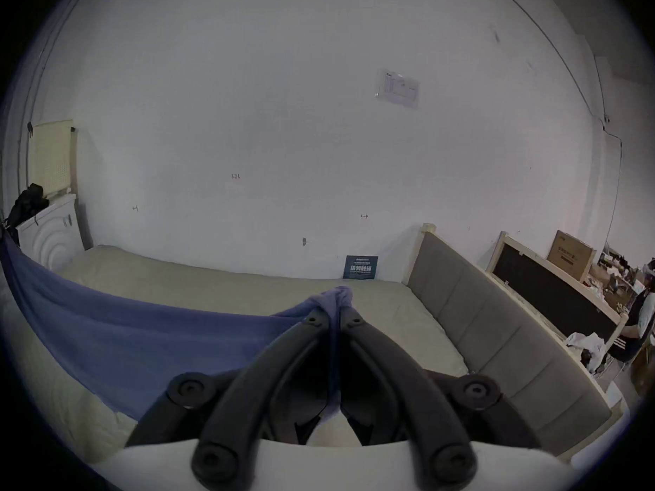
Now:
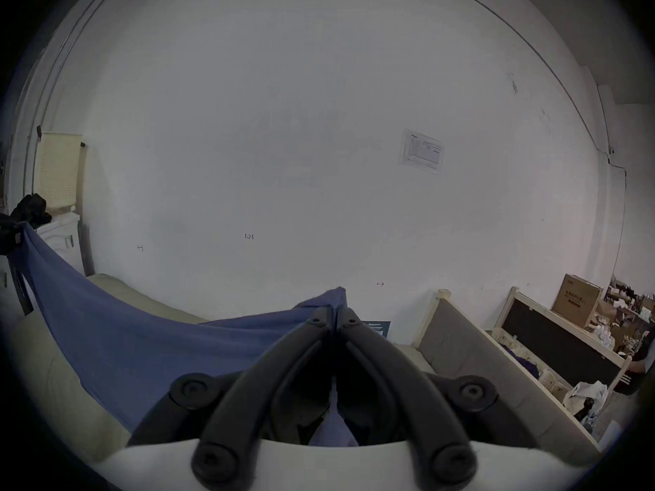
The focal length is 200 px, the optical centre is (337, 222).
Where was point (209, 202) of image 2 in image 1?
[196, 149]
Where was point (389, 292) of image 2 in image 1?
[373, 225]
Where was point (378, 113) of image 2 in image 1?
[352, 55]
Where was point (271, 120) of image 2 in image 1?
[251, 68]
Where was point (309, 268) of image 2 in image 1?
[294, 202]
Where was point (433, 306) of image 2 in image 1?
[419, 240]
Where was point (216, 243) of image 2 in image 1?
[205, 188]
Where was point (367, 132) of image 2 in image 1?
[342, 72]
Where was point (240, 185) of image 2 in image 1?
[225, 130]
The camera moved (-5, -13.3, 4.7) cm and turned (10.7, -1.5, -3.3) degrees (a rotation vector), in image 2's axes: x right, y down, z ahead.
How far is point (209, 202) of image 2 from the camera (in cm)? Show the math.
In image 1: (196, 149)
Lens distortion: too large to triangulate
Depth: about 72.2 cm
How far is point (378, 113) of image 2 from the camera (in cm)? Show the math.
In image 1: (352, 55)
Lens distortion: too large to triangulate
Depth: about 76.2 cm
